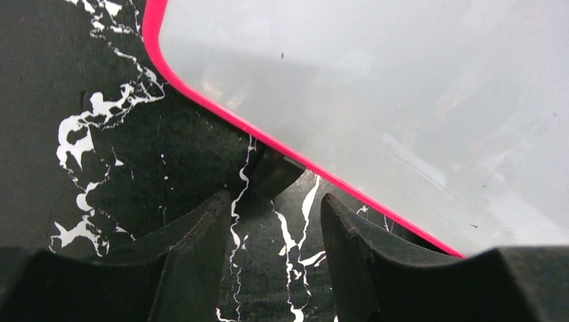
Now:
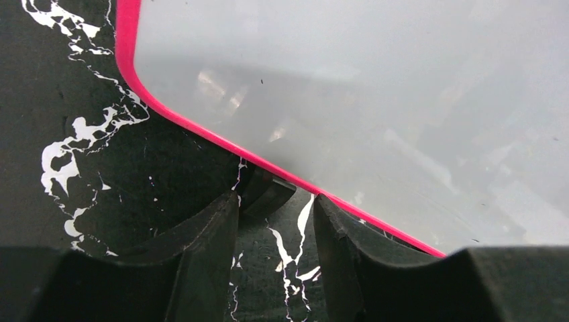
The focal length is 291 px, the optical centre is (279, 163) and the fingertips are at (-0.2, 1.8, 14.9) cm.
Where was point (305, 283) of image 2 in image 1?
[307, 268]
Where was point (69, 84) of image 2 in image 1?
[89, 60]
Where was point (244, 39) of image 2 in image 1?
[259, 24]
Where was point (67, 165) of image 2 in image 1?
[82, 139]
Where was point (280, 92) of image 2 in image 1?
[289, 81]
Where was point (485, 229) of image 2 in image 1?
[480, 233]
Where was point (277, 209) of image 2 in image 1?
[284, 190]
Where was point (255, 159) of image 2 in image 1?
[267, 139]
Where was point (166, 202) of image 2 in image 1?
[176, 181]
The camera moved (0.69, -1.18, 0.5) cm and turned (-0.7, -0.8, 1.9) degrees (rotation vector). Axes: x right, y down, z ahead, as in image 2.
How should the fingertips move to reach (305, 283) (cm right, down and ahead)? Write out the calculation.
Same point in image 1: (307, 268)
Lens distortion: small
Corrected for the turn = (307, 268) rotated by (0.7, 0.8, -1.9) degrees = (314, 263)
Parallax in y = 263 − 283 = -20 px
Pixels from centre = 263 − 163 = 100 px
Depth = (focal length × move down − pixels from centre × move ahead) ÷ parallax = (291 × (-1.18) − 100 × 0.5) ÷ (-20) = (-343.38 − 50) ÷ (-20) = -393.38 ÷ (-20) = 19.7 cm
Right of the camera = (x − centre x) × depth ÷ focal length = (305 − 279) × 19.7 ÷ 291 = 1.8 cm
Down from the camera = (y − centre y) × depth ÷ focal length = (283 − 163) × 19.7 ÷ 291 = 8.1 cm
From the fingertips = (right, down, depth) − fingertips = (1.8, 8.1, 19.7) − (-0.2, 1.8, 14.9) = (2.0, 6.3, 4.8) cm
Between the fingers? no
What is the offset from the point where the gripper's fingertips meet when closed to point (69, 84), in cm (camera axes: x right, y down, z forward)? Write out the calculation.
Same point in image 1: (89, 60)
Lens distortion: small
Corrected for the turn = (89, 60) rotated by (0.7, 0.8, -1.9) degrees = (91, 63)
Parallax in x = 91 − 69 = 22 px
Pixels from centre = 91 − 279 = -188 px
Depth = (focal length × move right − pixels from centre × move ahead) ÷ parallax = (291 × 0.69 − (-188) × 0.5) ÷ 22 = (200.79 − (-94)) ÷ 22 = 294.79 ÷ 22 = 13.4 cm
Right of the camera = (x − centre x) × depth ÷ focal length = (69 − 279) × 13.4 ÷ 291 = -9.7 cm
Down from the camera = (y − centre y) × depth ÷ focal length = (84 − 163) × 13.4 ÷ 291 = -3.6 cm
From the fingertips = (right, down, depth) − fingertips = (-9.7, -3.6, 13.4) − (-0.2, 1.8, 14.9) = (-9.5, -5.4, -1.5) cm
Between the fingers? no
